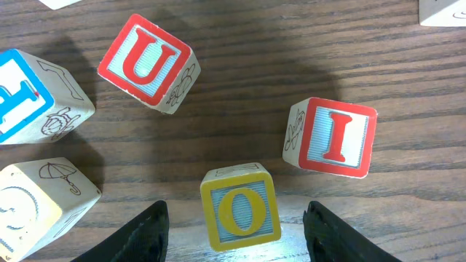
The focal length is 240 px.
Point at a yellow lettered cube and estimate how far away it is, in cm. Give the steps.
Location: (237, 185)
Opposite edges: (205, 212), (275, 199)
Apparent size = √((275 − 205)² + (212 − 199)²) = 71 px
Actual size ≈ 2.9 cm
Depth = focal length × actual size / apparent size = 240 × 2.9 / 71 = 9.8 cm
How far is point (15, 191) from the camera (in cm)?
9.5
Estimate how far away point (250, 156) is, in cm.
12.7
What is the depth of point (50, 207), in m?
0.095
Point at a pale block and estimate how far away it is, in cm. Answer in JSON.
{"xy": [46, 105], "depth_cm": 9.5}
